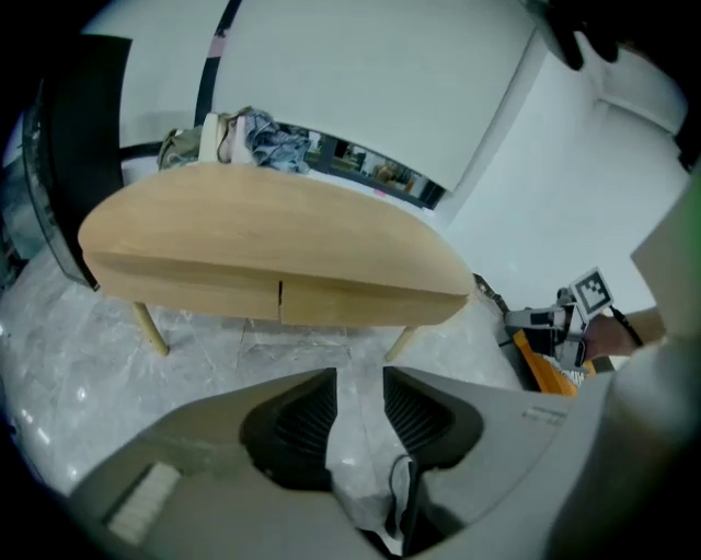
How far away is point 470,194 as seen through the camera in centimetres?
89.5

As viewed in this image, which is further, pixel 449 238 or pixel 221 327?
pixel 449 238

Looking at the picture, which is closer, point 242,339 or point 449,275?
point 449,275

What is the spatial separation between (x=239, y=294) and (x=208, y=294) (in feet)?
0.163

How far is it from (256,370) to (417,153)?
1.338 metres

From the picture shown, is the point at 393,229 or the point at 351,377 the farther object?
the point at 351,377

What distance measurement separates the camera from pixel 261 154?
589 mm

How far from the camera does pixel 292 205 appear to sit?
30.6 centimetres

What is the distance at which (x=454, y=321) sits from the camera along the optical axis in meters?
0.979

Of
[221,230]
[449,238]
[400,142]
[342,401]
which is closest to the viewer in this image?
[221,230]

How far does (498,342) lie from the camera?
3.314 ft

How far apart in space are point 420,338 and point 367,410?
44.4 centimetres

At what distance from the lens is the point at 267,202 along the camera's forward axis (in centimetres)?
27.9

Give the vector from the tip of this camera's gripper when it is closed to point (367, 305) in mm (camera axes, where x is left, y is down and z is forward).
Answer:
(-13, -19, 148)

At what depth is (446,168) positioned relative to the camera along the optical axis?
88.1cm

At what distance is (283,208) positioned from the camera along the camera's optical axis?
0.282m

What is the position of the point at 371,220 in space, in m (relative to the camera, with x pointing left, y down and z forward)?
(-0.044, -0.159, 0.392)

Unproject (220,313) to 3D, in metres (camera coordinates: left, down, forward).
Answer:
(0.221, 0.049, 0.228)

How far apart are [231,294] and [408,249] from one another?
334mm

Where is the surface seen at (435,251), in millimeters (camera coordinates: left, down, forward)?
(-218, -89, 412)

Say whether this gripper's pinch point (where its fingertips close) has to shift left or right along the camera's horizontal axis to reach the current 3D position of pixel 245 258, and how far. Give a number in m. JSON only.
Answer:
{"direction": "left", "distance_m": 0.134}

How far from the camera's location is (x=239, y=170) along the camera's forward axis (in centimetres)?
38.2

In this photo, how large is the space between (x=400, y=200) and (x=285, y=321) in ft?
3.988

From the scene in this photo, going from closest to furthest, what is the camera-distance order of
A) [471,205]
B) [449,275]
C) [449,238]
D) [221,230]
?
[221,230] < [449,275] < [471,205] < [449,238]

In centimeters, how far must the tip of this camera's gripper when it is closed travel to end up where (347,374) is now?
51.1

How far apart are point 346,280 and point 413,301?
5.25 inches

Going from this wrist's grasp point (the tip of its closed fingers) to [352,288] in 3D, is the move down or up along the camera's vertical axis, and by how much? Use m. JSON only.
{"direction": "up", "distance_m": 0.048}
